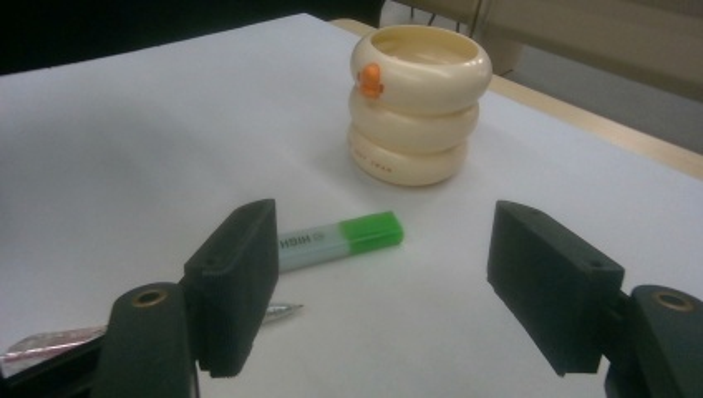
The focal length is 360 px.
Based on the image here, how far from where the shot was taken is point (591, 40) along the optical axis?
1.324m

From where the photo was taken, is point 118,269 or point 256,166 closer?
point 118,269

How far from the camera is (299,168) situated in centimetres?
30.6

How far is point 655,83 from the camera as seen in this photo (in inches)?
50.60

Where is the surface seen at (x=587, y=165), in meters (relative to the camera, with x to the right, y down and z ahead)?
(0.220, -0.031, 0.332)

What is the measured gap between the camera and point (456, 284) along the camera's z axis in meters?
0.229

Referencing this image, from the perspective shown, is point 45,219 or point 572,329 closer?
point 572,329

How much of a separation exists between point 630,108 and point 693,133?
0.286m

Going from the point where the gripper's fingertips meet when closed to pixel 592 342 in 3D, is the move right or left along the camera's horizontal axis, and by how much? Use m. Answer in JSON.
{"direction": "right", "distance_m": 0.038}

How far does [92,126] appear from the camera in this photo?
331mm

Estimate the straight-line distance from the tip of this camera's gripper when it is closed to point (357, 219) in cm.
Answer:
13.4

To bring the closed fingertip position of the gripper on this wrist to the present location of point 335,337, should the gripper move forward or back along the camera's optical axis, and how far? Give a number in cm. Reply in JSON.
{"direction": "forward", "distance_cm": 8.7}

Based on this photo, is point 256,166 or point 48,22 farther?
point 48,22

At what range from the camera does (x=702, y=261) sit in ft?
0.835

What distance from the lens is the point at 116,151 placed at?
307mm

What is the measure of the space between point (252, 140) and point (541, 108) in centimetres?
35.6

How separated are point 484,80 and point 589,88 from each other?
2.221 m

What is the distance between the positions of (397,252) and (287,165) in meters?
0.124

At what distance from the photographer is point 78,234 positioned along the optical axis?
9.49 inches

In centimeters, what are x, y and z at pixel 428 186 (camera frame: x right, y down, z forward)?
(6.4, -1.0, 29.7)

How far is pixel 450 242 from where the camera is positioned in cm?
25.4

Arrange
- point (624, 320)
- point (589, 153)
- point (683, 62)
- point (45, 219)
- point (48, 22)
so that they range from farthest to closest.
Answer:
point (683, 62) → point (48, 22) → point (589, 153) → point (45, 219) → point (624, 320)

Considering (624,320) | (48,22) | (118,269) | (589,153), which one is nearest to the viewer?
(624,320)

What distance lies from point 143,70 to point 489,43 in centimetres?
161.7

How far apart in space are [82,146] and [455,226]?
1.047 ft

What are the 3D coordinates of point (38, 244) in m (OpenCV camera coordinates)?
(-0.204, 0.030, 0.233)

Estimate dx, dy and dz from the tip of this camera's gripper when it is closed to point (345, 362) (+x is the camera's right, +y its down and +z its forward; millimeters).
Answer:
(-12, 80, 77)
